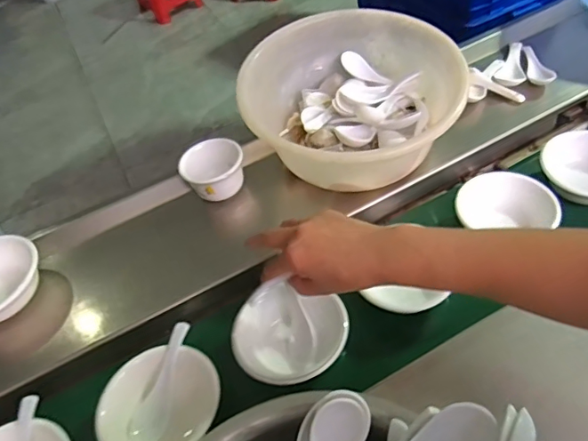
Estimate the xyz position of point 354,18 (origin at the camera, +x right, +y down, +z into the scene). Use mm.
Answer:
(81, -267, 660)

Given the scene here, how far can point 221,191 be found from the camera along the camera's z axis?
62.3 centimetres

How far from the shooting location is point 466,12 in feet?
3.918

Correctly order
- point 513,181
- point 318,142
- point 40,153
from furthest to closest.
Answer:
point 40,153
point 318,142
point 513,181

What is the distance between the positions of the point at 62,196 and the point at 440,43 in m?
1.847

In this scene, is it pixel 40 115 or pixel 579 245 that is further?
pixel 40 115

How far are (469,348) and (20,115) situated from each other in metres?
2.533

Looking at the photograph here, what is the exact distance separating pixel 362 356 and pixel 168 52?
2.250 metres

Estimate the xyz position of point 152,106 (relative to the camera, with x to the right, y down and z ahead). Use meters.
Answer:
(-0.639, -0.520, 2.336)

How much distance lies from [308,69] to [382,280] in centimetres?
39.2

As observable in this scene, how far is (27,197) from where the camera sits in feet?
6.870

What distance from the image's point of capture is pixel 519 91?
0.678 m

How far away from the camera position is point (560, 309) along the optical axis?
13.14 inches

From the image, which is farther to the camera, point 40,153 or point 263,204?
point 40,153

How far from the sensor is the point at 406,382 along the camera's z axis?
496 millimetres

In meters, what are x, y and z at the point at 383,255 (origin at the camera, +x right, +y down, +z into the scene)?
(0.072, 0.028, 0.395)

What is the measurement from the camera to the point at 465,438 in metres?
0.307

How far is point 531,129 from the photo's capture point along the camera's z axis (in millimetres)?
659

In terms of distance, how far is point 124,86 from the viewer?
2451 millimetres

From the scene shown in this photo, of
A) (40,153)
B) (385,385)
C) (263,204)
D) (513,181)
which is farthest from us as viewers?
(40,153)

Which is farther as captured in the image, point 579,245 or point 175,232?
point 175,232

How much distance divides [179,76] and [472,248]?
2231mm

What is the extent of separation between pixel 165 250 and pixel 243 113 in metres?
0.201
